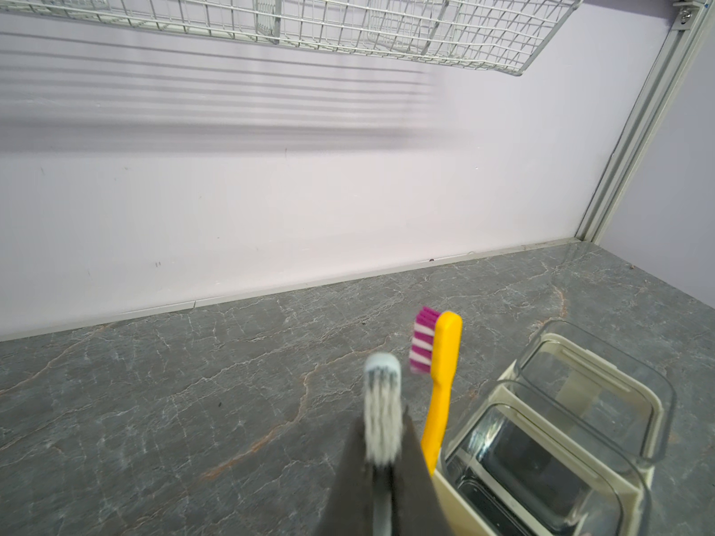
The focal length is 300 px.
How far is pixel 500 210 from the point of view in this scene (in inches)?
20.78

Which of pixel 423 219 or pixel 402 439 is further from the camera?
pixel 423 219

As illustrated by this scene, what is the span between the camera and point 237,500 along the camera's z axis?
0.714 ft

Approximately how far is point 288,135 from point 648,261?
26.39 inches

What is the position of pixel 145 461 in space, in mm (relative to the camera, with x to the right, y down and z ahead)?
(-158, 135, 236)

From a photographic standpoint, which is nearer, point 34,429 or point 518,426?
point 518,426

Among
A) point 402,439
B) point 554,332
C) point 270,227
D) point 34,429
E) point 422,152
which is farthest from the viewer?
point 422,152

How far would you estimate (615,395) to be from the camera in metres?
0.20

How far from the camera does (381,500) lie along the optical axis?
0.242 feet

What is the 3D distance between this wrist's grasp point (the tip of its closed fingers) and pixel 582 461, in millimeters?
136

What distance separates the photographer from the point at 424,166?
1.427 ft

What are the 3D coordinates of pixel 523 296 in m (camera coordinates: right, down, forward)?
(0.243, 0.039, 0.428)

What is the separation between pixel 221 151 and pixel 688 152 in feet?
2.38

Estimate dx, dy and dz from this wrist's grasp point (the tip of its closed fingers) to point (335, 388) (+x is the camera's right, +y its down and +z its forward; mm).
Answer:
(-25, 59, 197)

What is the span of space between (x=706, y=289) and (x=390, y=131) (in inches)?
22.76

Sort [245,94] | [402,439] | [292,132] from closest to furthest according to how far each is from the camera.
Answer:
[402,439]
[245,94]
[292,132]

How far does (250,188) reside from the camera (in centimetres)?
36.7

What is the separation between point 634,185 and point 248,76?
0.69m

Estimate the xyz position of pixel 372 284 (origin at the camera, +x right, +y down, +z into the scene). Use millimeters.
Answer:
(23, 22, 430)

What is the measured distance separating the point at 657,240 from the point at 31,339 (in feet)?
2.99

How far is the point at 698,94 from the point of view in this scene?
0.46 m

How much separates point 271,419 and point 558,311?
0.39 metres

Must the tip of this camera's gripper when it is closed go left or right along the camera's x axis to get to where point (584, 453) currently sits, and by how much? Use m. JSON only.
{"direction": "right", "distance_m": 0.114}

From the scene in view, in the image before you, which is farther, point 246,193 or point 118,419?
point 246,193

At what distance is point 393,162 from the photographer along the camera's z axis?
415mm

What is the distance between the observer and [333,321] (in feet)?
1.20

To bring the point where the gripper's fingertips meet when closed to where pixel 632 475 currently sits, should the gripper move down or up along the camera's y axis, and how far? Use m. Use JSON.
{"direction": "down", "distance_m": 0.047}
